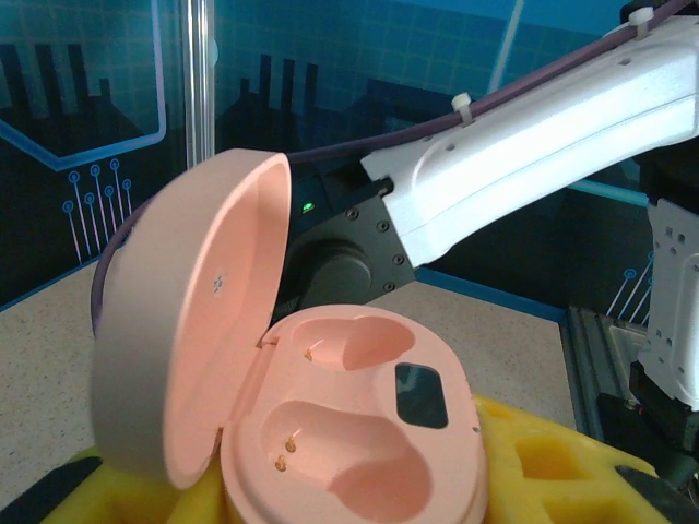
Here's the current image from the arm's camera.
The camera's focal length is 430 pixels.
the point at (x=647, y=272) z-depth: 66 cm
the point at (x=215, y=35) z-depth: 72 cm
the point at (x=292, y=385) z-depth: 7 cm
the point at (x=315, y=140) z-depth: 75 cm
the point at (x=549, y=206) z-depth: 67 cm
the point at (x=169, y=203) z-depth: 5 cm
